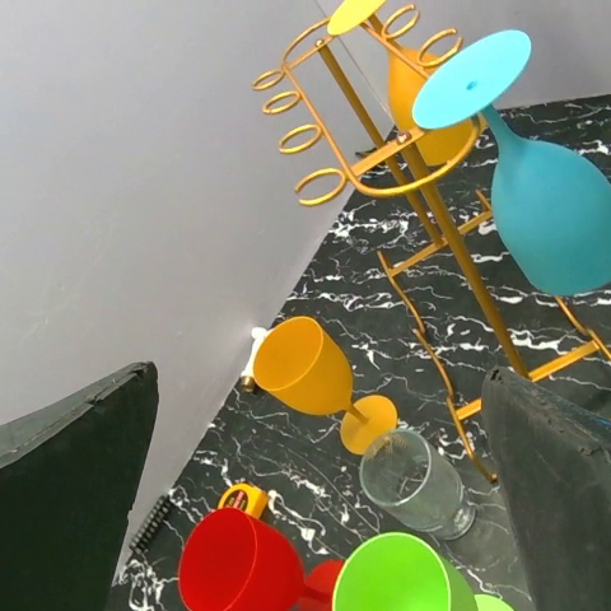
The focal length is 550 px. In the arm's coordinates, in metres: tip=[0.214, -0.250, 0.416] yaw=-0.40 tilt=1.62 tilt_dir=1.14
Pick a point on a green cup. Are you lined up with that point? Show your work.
Green cup: at (397, 578)
Going straight down, the gripper lands: below the image
Error right in the image: about -0.108 m
Error up in the image: about 0.038 m
Image right, in the arm's axes = (cos(yaw), sin(yaw)) = (cos(-0.40), sin(-0.40)) = (0.921, -0.389)
Image up, in the arm's axes = (-sin(yaw), cos(yaw)) = (0.389, 0.921)
Move = error right * image right + error up * image up = -0.108 * (0.921, -0.389) + 0.038 * (0.389, 0.921) = (-0.085, 0.077) m
Target = tip + move = (0.214, -0.250) + (-0.085, 0.077) = (0.129, -0.173) m
Length of the move = sqrt((-0.085)^2 + 0.077^2) = 0.115 m
Lined up (within 0.02 m)? 0.115 >= 0.02, so no
